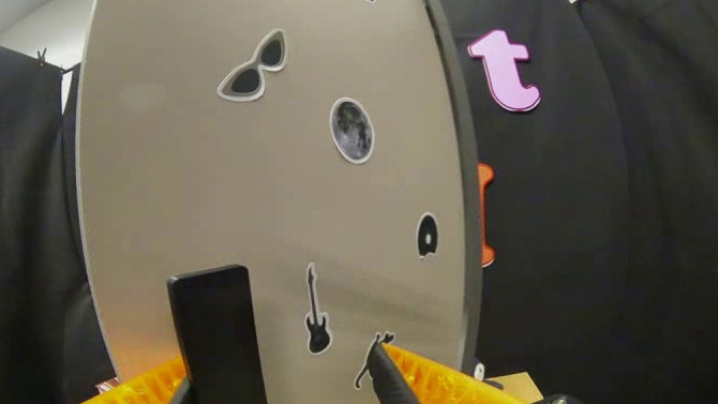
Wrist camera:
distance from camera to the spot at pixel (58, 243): 86.1 centimetres.
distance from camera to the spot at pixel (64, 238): 88.5 centimetres.
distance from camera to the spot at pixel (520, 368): 86.7 centimetres.
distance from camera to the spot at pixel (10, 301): 64.3 centimetres.
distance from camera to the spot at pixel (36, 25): 114.3 centimetres.
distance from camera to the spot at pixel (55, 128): 90.5 centimetres.
